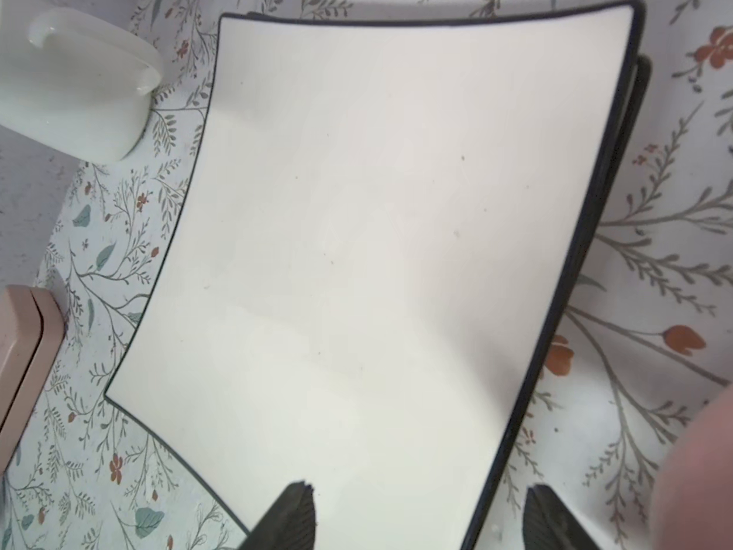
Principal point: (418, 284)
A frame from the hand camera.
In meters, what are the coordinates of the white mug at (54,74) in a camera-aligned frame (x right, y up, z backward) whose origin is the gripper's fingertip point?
(-0.241, 0.180, -0.166)
